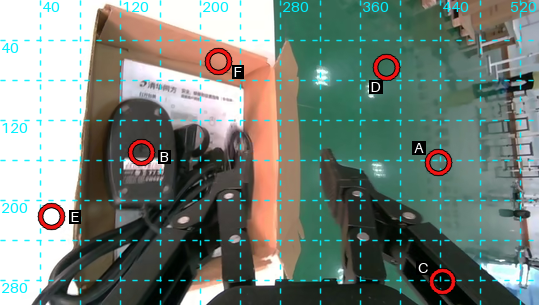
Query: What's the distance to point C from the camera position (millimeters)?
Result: 89 millimeters.
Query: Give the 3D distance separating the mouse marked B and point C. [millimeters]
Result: 224 millimeters.
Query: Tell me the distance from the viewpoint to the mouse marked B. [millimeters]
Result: 234 millimeters.
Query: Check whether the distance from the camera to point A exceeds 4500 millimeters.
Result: Nope.
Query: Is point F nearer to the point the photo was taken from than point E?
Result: Nope.
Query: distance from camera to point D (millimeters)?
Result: 2204 millimeters.
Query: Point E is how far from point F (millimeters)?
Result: 212 millimeters.
